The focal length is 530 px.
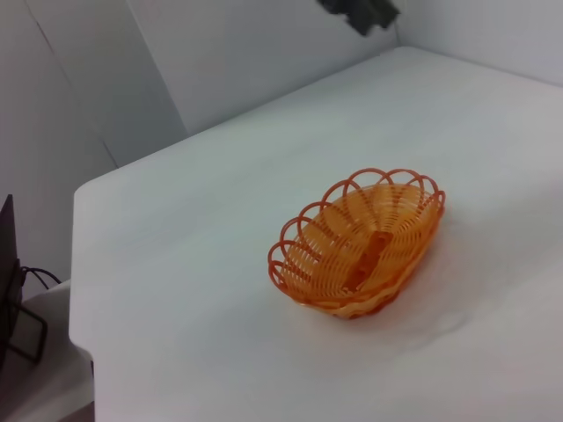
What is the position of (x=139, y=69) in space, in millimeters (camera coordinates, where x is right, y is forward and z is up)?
(-323, 1169, 313)

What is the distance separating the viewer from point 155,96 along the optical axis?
120.6 centimetres

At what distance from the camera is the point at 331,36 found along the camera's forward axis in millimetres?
929

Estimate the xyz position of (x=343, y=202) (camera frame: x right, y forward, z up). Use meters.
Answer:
(0.057, 0.543, 0.010)

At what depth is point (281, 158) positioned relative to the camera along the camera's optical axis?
740 millimetres

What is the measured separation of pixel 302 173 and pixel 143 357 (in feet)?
1.012

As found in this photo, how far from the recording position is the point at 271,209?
63.0cm

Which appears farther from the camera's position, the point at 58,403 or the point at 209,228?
the point at 58,403

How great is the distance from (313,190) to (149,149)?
0.728 m

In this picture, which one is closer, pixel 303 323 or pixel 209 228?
pixel 303 323

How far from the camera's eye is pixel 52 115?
1.172 metres

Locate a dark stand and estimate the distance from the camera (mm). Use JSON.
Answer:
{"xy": [10, 300], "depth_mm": 958}

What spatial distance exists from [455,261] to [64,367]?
714 millimetres

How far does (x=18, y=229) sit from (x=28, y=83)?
35.2 cm

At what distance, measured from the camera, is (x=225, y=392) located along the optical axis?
414 millimetres

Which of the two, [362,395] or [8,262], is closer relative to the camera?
[362,395]

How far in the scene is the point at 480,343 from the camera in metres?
0.376

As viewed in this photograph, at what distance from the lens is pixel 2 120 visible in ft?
3.761
